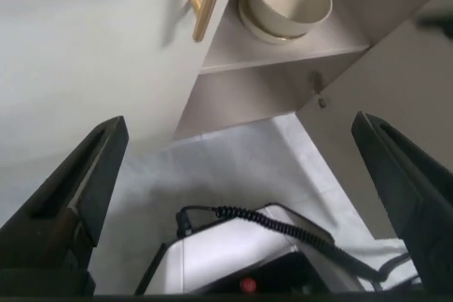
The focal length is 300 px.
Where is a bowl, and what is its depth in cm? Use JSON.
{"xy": [288, 0], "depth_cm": 53.8}
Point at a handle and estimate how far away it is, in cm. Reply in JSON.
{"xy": [208, 4], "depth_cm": 28.5}
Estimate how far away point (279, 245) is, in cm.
59.8
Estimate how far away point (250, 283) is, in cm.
55.0
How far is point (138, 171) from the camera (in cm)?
79.2
